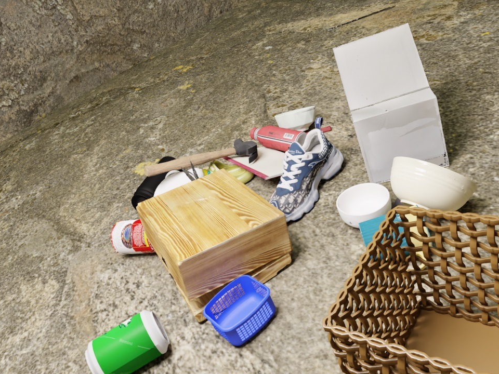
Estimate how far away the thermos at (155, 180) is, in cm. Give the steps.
Opposite edges: (173, 157), (133, 207)
Physical size across the view: about 18.2 cm
Size in pixels = sqrt((173 - 133)^2 + (207 - 157)^2) = 64 px
Focal length: about 480 px
Distance = focal length * physical size / size in pixels = 480 * 18.2 / 64 = 136.5 cm
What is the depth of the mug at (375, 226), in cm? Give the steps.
Opposite edges: (360, 232), (431, 232)
Physical size across the view: about 12.5 cm
Size in pixels = 431 - 360 = 71 px
Distance = focal length * physical size / size in pixels = 480 * 12.5 / 71 = 84.5 cm
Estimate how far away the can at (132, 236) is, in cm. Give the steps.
Opposite edges: (111, 244), (151, 244)
Physical size across the view: about 9.8 cm
Size in pixels = 151 - 111 = 40 px
Distance = focal length * physical size / size in pixels = 480 * 9.8 / 40 = 117.6 cm
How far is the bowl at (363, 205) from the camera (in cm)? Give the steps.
Opposite edges: (339, 215), (388, 190)
Physical size across the view: about 11.0 cm
Size in pixels = sqrt((388 - 339)^2 + (215 - 190)^2) = 55 px
Distance = focal length * physical size / size in pixels = 480 * 11.0 / 55 = 96.0 cm
